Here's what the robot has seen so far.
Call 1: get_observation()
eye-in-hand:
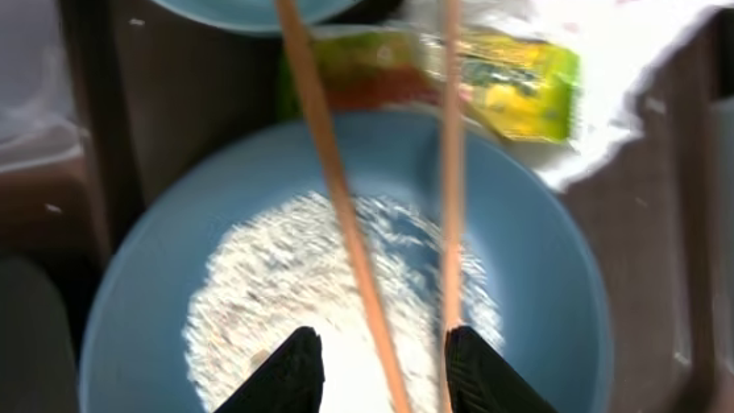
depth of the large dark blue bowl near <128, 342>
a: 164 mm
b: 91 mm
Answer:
a
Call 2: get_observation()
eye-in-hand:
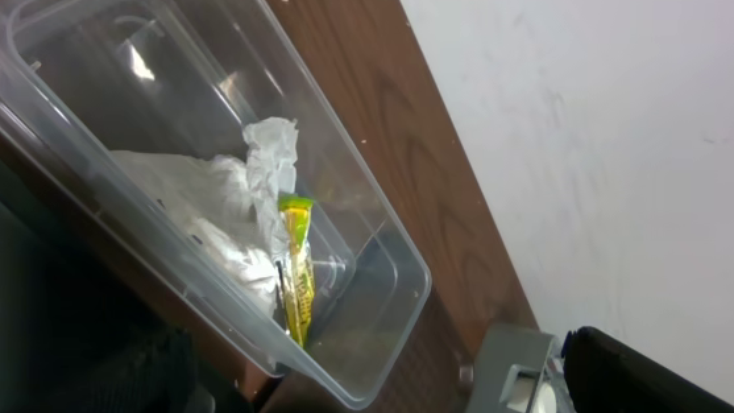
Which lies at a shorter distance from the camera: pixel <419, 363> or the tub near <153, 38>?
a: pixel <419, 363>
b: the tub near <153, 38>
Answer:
b
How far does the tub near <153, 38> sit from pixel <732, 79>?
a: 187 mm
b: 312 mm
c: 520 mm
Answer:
c
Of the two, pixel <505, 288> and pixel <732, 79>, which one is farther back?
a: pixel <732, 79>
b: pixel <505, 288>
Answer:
b
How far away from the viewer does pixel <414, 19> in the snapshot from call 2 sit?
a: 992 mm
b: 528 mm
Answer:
b
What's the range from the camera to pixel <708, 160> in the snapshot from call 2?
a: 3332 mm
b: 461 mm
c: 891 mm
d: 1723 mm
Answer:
b
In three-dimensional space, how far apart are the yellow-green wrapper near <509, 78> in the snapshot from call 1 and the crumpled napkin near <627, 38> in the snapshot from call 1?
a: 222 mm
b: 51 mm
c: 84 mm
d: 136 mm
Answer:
b
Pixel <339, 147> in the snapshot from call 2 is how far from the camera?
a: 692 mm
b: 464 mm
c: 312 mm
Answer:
c
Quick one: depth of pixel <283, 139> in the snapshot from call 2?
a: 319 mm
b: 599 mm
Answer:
a
